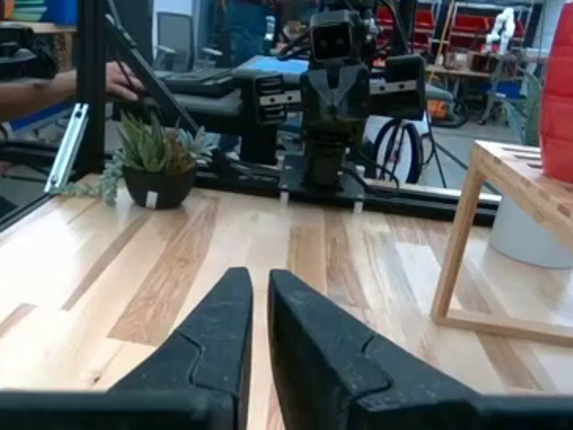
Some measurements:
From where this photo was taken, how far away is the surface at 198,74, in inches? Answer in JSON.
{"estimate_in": 56.2}
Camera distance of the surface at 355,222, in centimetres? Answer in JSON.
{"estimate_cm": 74.7}
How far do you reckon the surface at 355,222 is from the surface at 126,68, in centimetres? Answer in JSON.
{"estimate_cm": 43.5}
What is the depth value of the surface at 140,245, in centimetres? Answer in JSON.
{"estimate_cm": 57.9}
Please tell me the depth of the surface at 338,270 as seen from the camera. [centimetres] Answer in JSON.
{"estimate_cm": 59.1}
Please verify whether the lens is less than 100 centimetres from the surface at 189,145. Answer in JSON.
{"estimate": true}
